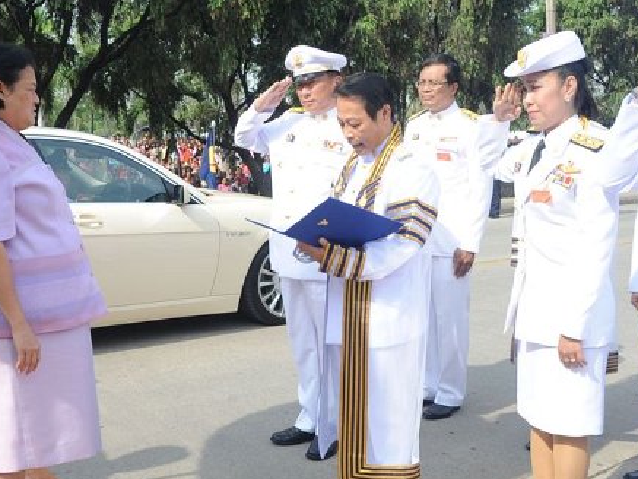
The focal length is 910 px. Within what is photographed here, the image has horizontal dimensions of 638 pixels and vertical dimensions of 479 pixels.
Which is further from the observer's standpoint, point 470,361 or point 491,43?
point 491,43

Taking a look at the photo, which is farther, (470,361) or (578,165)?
(470,361)

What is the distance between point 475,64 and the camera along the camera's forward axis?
2082 cm

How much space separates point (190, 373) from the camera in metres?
5.69

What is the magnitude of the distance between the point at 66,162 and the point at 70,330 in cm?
321

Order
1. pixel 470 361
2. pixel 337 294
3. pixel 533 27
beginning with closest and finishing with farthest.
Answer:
pixel 337 294 → pixel 470 361 → pixel 533 27

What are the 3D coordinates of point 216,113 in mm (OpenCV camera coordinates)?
(-2533, -3132, 22298)

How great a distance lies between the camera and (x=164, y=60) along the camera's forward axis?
16217mm

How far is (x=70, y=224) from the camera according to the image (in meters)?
3.00

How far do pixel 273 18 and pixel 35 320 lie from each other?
14.0 m

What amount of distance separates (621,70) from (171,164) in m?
14.8

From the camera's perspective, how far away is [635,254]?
15.0 feet

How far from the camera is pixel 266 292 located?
6944mm

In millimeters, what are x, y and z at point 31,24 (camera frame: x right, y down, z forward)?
(-4928, -3694, 15128)

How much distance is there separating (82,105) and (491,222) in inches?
879

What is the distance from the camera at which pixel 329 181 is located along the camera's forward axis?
14.3 feet

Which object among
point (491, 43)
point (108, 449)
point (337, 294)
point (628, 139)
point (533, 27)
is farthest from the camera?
point (533, 27)

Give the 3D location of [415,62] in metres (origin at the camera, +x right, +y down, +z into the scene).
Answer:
(2.08, -3.84, 19.74)

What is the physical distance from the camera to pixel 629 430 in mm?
4847

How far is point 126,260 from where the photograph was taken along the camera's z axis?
600cm

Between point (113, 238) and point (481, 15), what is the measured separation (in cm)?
1641

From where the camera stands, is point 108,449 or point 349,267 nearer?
point 349,267

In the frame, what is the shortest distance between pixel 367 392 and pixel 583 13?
1036 inches
